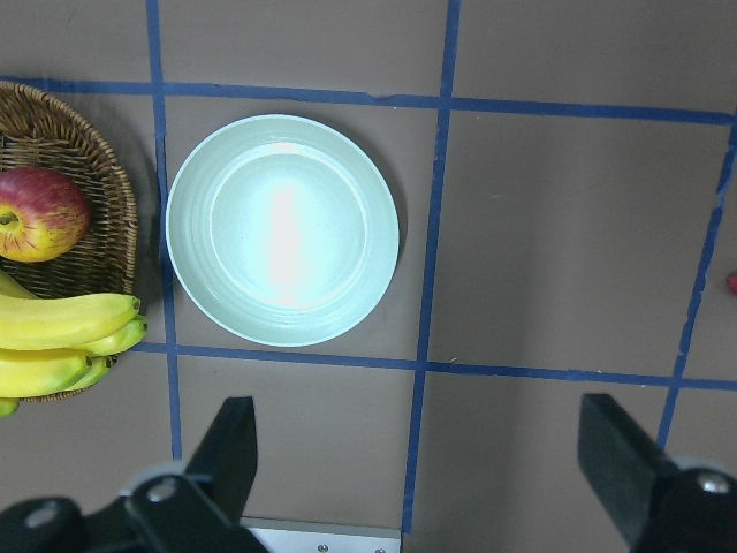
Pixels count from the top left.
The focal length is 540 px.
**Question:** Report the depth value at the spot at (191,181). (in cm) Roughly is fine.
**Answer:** roughly 45 cm

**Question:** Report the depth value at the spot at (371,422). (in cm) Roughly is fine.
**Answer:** roughly 53 cm

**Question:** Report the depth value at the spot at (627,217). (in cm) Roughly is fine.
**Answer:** roughly 46 cm

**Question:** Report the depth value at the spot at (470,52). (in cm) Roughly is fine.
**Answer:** roughly 43 cm

